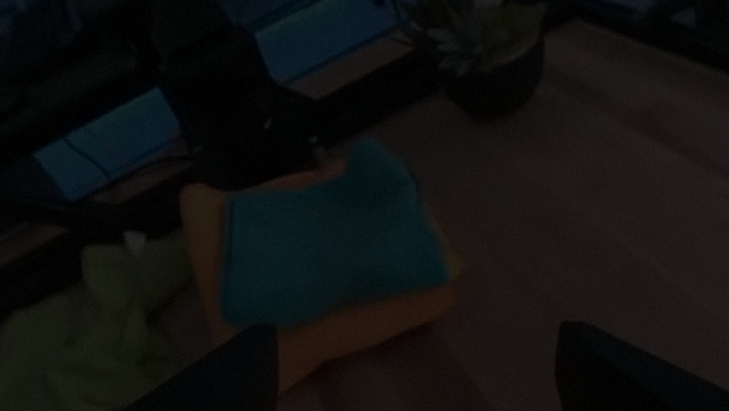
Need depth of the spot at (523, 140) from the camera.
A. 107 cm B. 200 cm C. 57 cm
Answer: C.
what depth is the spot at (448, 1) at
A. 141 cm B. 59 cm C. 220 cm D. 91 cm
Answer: B.
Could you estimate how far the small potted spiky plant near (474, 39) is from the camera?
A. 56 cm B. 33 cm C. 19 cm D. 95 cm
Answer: A.
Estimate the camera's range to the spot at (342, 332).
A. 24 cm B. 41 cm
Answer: B.
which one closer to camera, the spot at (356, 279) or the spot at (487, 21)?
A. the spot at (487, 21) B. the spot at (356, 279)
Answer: B.
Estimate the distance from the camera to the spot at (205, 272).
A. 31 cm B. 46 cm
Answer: B.
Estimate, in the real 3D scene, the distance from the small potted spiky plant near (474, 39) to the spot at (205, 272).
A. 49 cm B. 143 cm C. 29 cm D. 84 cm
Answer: C.
